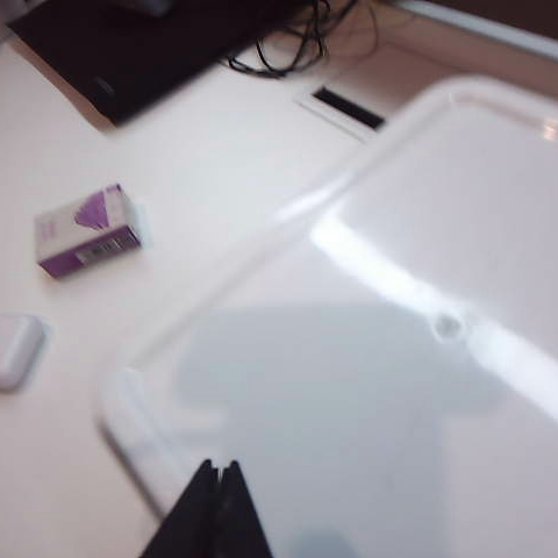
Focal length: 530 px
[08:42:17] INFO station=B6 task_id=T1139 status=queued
What is the distance that the fingertips are from the box at x=86, y=229?
about 35.0 cm
how much distance between gripper fingers and the case at x=4, y=350
about 31.8 cm
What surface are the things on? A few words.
A white tabletop
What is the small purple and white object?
It is a small cardboard box.
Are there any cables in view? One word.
Yes
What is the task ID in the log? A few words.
T1139
